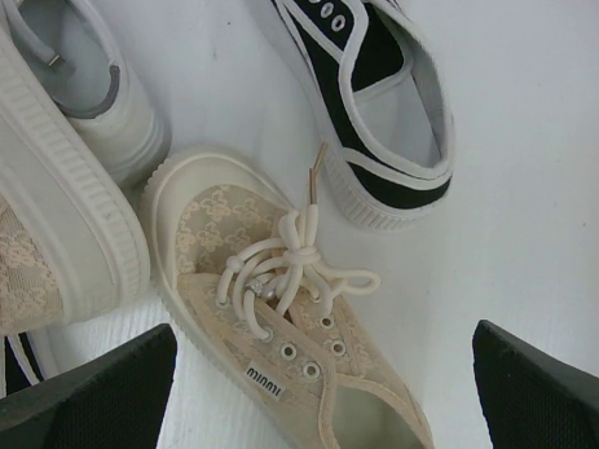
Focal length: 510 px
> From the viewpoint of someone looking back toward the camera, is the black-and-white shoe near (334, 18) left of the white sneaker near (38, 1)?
yes
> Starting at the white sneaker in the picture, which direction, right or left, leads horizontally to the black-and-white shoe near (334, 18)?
right
